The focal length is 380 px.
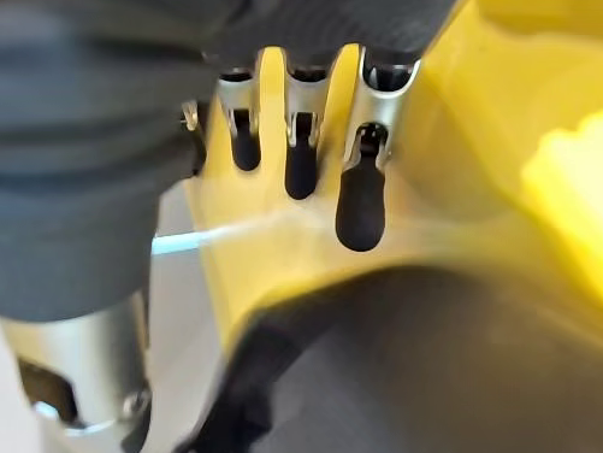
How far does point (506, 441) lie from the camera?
0.369 feet

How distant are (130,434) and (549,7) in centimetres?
19.0

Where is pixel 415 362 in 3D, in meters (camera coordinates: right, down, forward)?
(0.038, 0.045, 0.129)

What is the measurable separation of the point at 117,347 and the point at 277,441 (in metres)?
0.10

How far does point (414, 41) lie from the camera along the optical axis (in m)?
0.09

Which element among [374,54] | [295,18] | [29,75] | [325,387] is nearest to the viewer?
[29,75]

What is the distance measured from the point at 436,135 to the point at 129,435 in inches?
6.32

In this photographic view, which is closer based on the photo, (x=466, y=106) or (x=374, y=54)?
(x=374, y=54)

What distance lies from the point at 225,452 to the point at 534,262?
0.493ft

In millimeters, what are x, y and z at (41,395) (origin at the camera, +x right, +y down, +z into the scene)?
(-50, 33, 72)

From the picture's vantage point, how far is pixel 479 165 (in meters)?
0.17

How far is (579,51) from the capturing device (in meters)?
0.14

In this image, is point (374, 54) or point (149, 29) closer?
point (149, 29)

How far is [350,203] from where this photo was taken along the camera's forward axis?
12.9 cm

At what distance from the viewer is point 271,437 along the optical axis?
5.92 inches

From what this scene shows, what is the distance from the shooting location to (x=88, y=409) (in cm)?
7.6

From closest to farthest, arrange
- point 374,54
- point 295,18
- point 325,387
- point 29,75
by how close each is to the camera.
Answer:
point 29,75 < point 295,18 < point 374,54 < point 325,387

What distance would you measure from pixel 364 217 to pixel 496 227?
0.232 feet

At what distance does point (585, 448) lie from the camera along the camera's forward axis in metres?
0.11

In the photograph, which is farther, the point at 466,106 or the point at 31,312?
the point at 466,106

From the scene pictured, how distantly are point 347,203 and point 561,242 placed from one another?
0.09 m

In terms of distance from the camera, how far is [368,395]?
0.13m

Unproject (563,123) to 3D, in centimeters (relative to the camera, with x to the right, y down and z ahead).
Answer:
(9.7, -3.8, 14.5)
